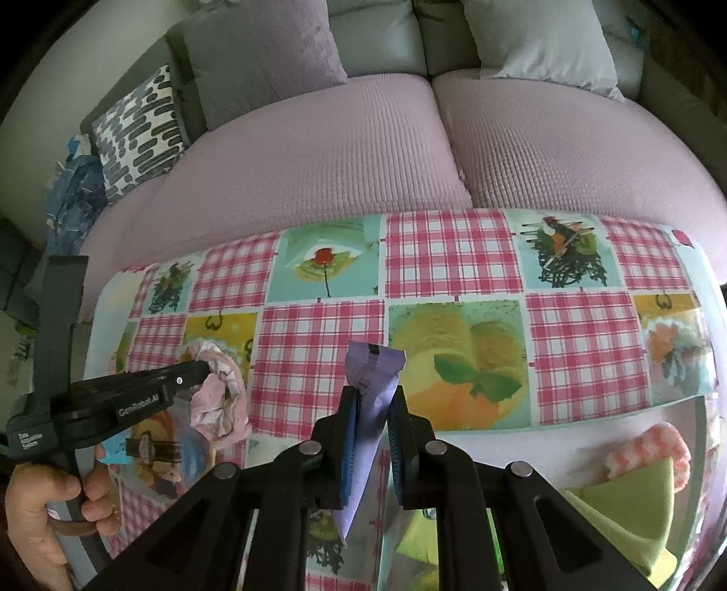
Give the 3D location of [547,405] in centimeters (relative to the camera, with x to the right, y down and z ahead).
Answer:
(13.7, 6.5, 17.6)

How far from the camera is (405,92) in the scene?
435 millimetres

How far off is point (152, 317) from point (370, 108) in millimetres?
500

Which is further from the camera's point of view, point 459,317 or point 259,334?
point 259,334

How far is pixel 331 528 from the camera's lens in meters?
0.177

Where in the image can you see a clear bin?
[591, 482]

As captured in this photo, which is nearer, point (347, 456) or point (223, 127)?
point (347, 456)

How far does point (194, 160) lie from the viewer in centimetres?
50.4

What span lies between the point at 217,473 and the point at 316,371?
171 mm

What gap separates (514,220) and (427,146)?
0.193 m

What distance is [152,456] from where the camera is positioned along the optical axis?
0.167 metres

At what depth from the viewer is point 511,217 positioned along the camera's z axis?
24.1 centimetres

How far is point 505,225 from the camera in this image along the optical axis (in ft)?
0.781

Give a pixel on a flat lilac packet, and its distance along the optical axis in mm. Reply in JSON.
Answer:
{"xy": [370, 391], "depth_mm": 106}

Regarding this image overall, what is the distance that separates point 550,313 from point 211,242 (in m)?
0.431

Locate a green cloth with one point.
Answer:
[636,496]

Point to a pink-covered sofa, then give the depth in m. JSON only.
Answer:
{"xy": [318, 150], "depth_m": 0.367}

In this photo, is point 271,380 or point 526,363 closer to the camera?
point 526,363

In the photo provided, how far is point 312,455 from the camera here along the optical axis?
0.071 meters

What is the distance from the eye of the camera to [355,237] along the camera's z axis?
10.70 inches

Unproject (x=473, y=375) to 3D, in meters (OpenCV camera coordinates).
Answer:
(0.080, 0.042, 0.200)
